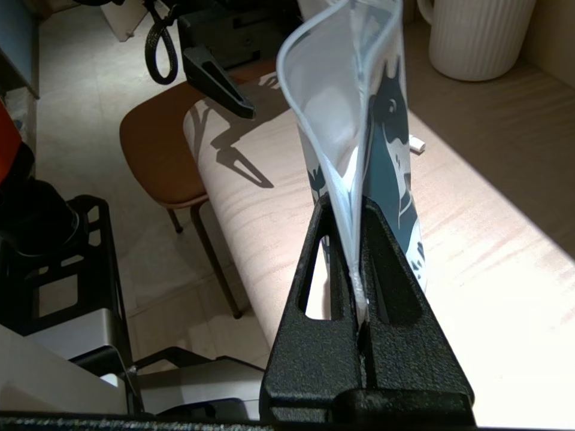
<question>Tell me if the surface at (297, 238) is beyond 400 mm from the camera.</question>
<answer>No</answer>
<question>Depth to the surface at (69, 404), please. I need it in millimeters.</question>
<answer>336 mm</answer>
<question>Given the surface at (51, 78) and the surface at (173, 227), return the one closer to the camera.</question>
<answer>The surface at (173, 227)</answer>
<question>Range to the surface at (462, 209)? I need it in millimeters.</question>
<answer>295 mm</answer>
